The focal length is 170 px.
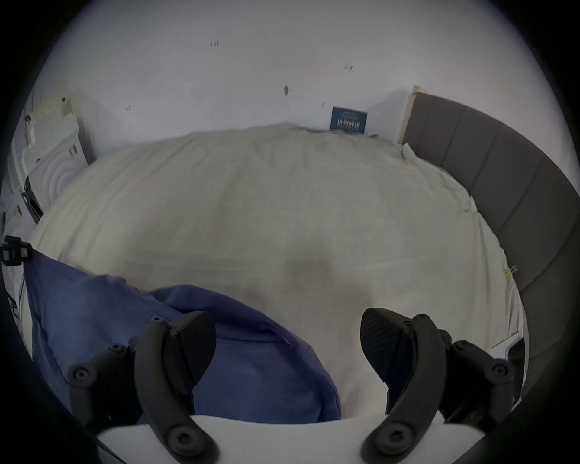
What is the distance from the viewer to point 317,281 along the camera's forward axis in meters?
0.185

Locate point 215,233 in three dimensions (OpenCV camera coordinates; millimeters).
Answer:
(-106, 1, 228)

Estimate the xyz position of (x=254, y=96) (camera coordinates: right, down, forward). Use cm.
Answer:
(-16.9, -63.7, 62.9)

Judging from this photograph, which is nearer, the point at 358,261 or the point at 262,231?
the point at 358,261

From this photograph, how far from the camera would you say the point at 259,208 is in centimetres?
26.4

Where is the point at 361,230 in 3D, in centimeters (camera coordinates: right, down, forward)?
(10.3, -0.4, 23.7)

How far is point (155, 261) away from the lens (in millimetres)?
190

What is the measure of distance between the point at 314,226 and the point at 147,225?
0.929 feet

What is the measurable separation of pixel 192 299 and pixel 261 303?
0.071 metres

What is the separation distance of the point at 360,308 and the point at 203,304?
0.159 m

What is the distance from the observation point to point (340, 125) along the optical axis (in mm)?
720

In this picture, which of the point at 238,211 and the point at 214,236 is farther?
the point at 238,211

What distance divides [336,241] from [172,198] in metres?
0.311

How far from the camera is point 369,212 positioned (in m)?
0.264

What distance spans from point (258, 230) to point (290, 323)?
0.130m

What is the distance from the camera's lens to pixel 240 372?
0.364ft

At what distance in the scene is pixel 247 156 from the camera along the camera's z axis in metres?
0.403

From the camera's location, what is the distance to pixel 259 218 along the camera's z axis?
9.81 inches

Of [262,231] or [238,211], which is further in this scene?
[238,211]

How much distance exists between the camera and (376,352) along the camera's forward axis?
7.4 centimetres

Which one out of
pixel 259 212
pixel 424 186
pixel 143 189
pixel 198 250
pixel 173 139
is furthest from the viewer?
pixel 173 139

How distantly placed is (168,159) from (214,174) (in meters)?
0.256

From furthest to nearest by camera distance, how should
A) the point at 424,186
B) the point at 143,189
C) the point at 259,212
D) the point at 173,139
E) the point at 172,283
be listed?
the point at 173,139
the point at 424,186
the point at 143,189
the point at 259,212
the point at 172,283
